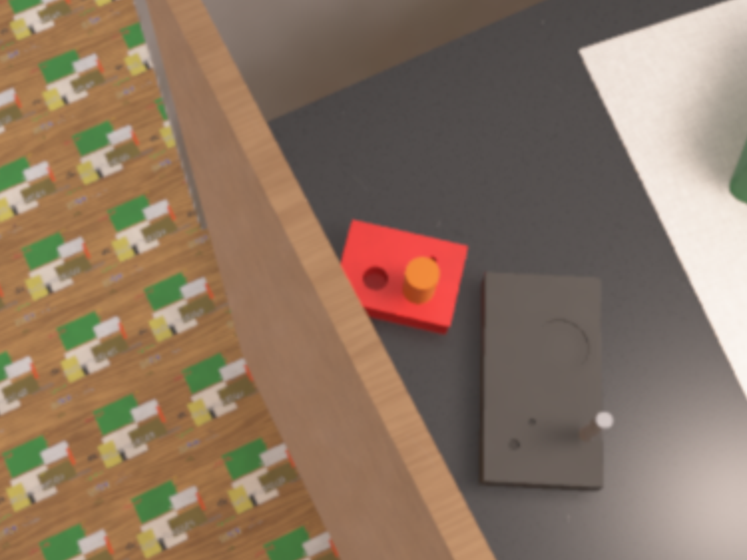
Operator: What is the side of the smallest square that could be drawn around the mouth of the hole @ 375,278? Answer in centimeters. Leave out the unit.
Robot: 2.3
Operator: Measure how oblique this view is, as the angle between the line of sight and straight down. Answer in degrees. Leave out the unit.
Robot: 21
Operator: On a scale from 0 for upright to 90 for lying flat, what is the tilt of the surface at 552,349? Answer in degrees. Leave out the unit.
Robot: 90
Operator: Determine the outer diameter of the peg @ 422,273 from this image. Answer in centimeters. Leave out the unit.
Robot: 2.9
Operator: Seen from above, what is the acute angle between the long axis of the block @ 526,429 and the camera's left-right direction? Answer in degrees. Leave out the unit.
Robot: 88
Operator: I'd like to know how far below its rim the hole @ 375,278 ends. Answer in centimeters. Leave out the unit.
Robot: 2.0
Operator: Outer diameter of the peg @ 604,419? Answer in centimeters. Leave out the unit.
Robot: 1.3
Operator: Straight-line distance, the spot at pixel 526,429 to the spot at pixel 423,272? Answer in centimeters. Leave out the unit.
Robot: 16.2
